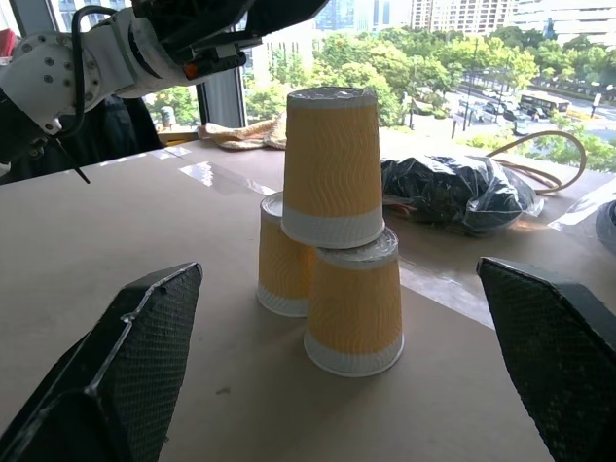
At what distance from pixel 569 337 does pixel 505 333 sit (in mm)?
21

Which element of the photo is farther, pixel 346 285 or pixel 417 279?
pixel 417 279

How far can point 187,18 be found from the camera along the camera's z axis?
8.57 inches

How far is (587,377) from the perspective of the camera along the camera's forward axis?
6.5 centimetres

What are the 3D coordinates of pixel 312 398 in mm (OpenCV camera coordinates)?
(3, 101, 233)

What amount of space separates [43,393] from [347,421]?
0.192m

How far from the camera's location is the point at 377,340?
243 mm

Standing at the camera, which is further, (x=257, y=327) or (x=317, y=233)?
(x=257, y=327)

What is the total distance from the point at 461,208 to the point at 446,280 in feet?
0.308

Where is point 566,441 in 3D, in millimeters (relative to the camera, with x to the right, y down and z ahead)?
(46, 37, 69)

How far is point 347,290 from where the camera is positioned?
0.772 feet

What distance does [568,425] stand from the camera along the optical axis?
69 millimetres

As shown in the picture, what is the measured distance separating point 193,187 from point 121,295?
50.2cm

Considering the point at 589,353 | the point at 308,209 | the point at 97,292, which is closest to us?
the point at 589,353

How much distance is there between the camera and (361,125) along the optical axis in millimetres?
213

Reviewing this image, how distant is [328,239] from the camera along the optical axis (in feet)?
0.755

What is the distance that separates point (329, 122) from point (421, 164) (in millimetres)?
229

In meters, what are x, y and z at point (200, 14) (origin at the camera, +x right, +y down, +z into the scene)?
(-0.060, -0.121, 0.214)

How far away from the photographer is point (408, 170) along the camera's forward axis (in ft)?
1.363

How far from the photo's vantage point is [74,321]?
30.7 centimetres

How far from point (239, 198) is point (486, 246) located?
0.298 m

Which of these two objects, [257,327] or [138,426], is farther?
[257,327]

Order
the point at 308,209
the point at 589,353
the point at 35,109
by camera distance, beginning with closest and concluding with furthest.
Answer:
1. the point at 589,353
2. the point at 308,209
3. the point at 35,109
